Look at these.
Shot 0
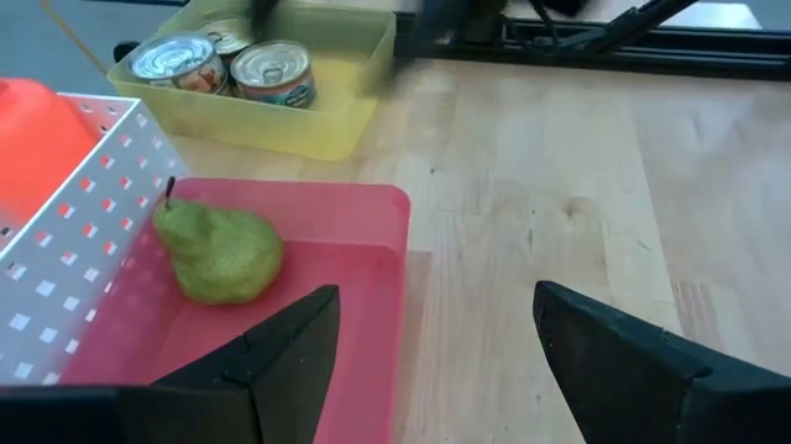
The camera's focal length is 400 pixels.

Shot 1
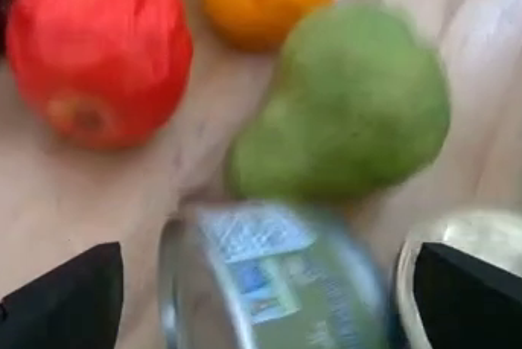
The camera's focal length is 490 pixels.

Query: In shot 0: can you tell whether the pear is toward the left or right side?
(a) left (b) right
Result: (a) left
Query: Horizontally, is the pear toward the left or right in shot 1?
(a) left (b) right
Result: (b) right
